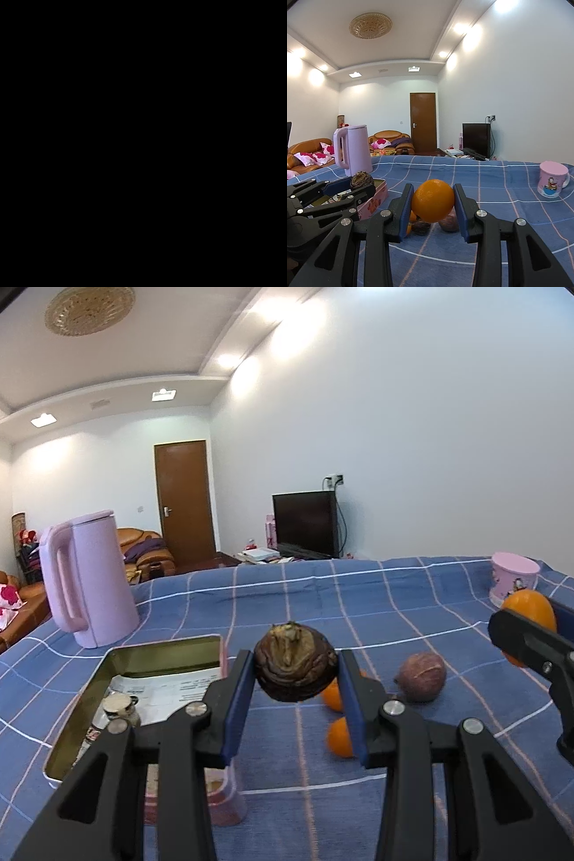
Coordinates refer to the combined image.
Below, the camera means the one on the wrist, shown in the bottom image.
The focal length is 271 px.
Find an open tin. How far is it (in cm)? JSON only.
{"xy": [162, 654], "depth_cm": 28.3}
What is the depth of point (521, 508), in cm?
76.6
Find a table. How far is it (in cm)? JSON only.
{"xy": [391, 596], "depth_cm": 44.4}
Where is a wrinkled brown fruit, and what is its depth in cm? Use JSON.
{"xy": [295, 668], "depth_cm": 10.6}
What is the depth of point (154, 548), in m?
3.157
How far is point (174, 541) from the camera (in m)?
3.927
